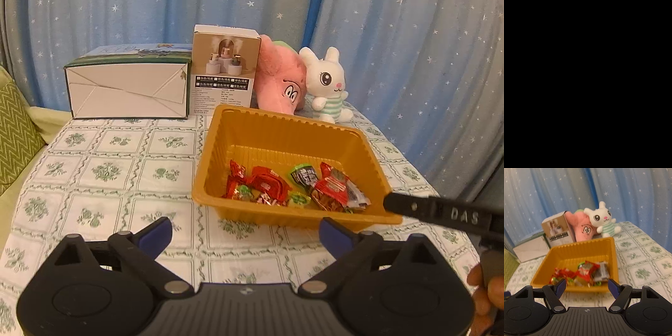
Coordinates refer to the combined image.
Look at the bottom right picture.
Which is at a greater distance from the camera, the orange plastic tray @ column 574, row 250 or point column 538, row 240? Point column 538, row 240.
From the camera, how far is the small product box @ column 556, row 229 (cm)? Approximately 47 cm.
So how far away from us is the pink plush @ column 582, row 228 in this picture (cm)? Approximately 47 cm.
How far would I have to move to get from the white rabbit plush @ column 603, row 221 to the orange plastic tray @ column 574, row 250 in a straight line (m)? Approximately 0.19 m.
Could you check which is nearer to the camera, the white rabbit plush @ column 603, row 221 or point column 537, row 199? The white rabbit plush @ column 603, row 221.
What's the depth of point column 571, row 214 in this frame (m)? Approximately 0.46 m.
